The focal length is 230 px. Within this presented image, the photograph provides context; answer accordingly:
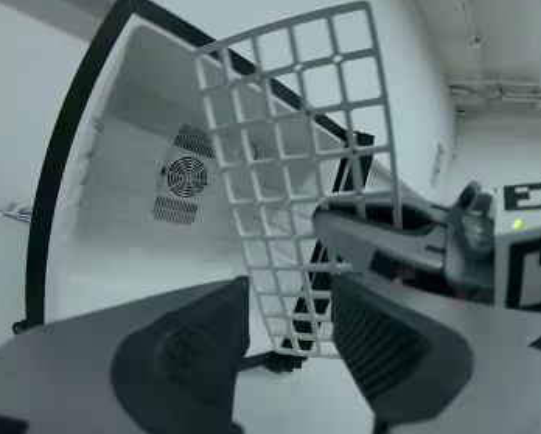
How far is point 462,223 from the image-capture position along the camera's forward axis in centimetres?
13.2

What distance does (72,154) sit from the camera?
184mm

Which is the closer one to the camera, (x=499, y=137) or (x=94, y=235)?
(x=94, y=235)

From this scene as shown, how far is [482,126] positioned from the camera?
258.7cm

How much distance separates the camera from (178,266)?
0.51 metres

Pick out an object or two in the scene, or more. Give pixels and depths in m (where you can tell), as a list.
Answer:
- fan grille (185, 179): 0.457 m
- shelf (291, 151)

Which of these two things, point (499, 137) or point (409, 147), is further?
point (499, 137)

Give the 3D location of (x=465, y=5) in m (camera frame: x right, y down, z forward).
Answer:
(1.757, -1.798, 1.130)

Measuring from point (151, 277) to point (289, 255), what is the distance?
28.9 centimetres

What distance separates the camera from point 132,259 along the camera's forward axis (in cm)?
44.0

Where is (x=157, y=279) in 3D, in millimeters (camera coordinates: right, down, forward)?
(-236, 137, 485)

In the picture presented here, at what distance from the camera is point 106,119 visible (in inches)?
13.34

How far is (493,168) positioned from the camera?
249.7 cm

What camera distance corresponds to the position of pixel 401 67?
146.2cm

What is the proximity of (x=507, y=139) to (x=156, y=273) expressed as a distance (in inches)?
168.11

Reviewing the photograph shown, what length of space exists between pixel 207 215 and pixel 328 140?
11.91 inches

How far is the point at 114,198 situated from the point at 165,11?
32.8 centimetres
